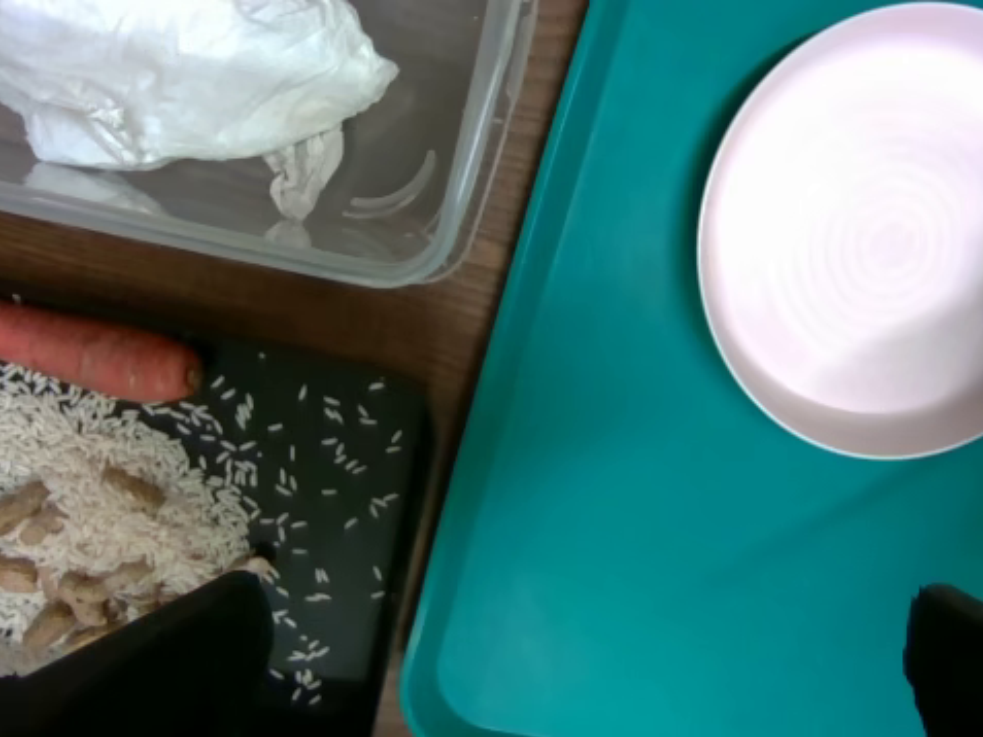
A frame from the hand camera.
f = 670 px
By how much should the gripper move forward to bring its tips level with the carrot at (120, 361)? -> 0.150 m
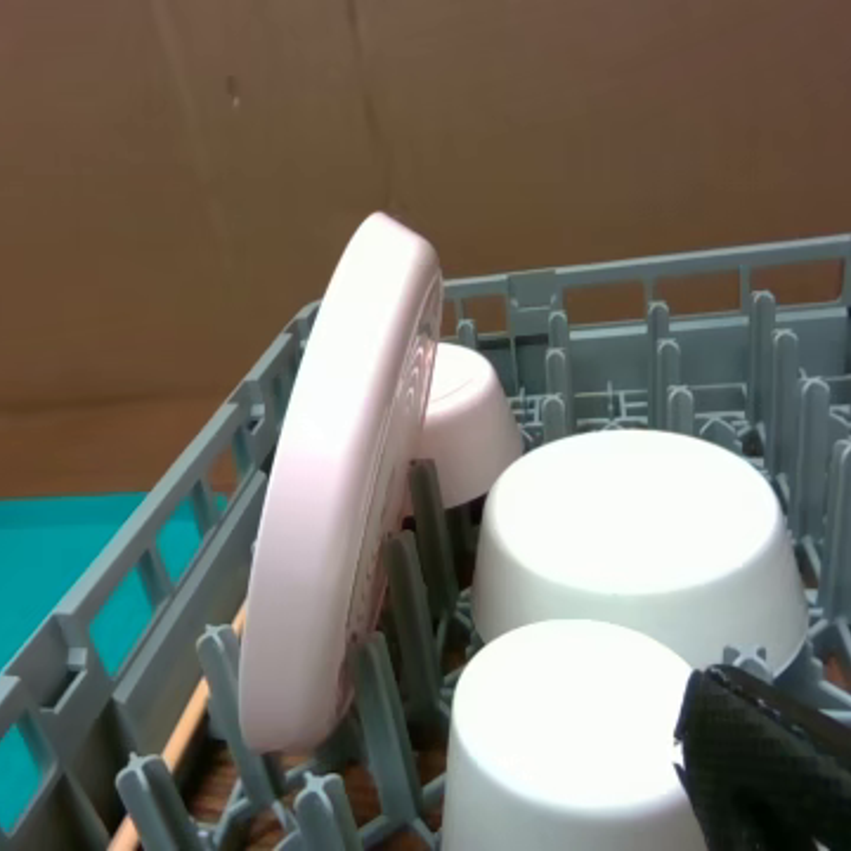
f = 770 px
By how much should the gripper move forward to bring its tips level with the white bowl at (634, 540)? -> 0.137 m
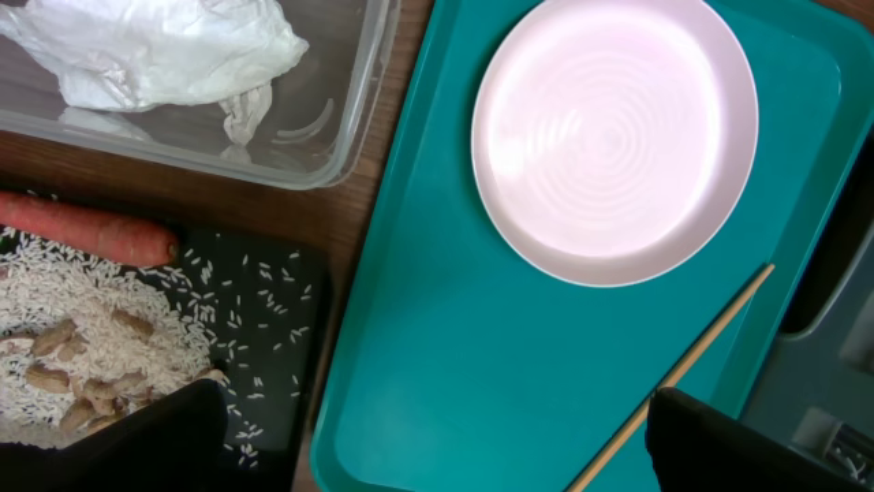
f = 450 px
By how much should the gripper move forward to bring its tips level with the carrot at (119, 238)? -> 0.150 m
